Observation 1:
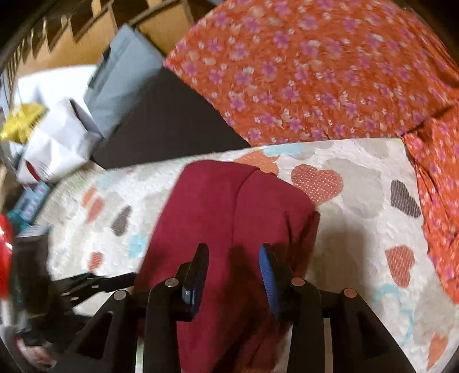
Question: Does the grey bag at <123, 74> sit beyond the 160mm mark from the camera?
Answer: Yes

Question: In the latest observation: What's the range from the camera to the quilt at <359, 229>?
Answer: Roughly 190mm.

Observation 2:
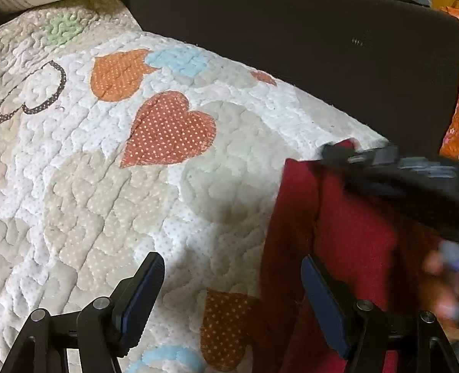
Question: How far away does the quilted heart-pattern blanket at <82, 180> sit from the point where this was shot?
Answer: Maybe 170mm.

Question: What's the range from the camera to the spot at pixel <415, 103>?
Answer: 268mm.

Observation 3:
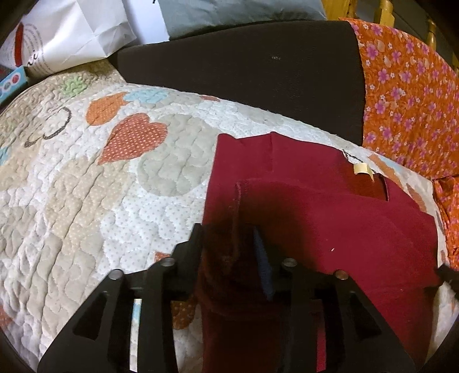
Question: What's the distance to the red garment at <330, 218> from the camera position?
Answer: Looks like 129mm.

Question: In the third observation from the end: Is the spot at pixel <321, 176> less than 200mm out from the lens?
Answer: No

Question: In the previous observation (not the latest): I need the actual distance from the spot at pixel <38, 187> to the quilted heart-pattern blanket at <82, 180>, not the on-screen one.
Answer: ~45mm

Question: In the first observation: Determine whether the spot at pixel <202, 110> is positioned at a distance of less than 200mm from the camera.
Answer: No

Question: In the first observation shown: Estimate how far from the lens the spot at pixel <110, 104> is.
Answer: 400mm or so.

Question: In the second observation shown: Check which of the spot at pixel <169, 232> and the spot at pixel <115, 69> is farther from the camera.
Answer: Probably the spot at pixel <115, 69>.

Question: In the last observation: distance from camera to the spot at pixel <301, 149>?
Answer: The spot at pixel <301, 149> sits about 196mm away.

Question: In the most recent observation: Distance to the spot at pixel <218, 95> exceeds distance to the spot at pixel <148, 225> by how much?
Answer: My estimate is 197mm.

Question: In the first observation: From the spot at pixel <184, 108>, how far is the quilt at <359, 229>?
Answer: I'd say 416mm.

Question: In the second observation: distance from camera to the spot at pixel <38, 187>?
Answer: About 154mm.

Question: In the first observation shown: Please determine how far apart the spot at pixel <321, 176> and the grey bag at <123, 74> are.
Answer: I'd say 572mm.

